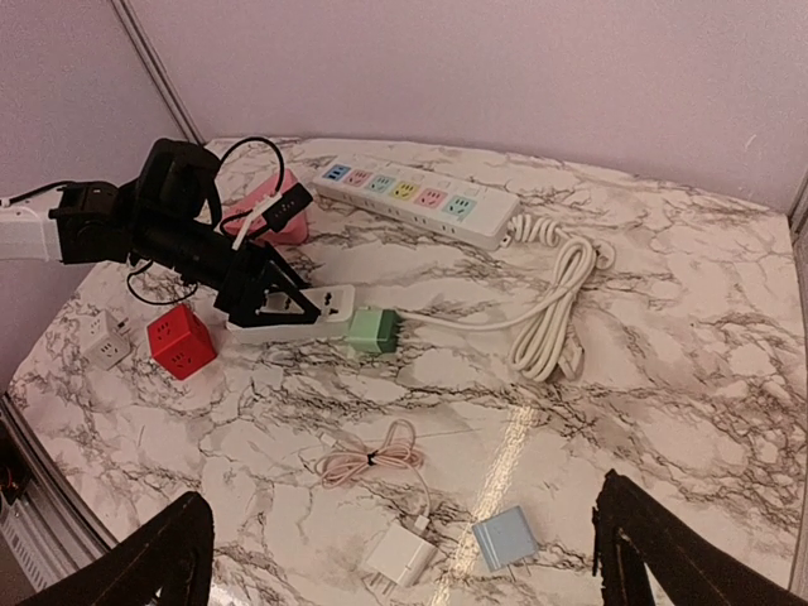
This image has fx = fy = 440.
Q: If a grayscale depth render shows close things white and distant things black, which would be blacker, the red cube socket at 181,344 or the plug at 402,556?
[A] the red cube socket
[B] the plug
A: [A] the red cube socket
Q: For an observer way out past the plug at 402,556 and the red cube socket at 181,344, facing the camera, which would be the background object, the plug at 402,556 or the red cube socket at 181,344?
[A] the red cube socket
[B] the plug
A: [B] the plug
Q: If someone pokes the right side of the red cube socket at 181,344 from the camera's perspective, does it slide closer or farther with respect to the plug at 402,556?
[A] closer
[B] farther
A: [B] farther
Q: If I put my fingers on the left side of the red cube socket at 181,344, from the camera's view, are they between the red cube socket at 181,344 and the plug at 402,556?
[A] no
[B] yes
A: [A] no
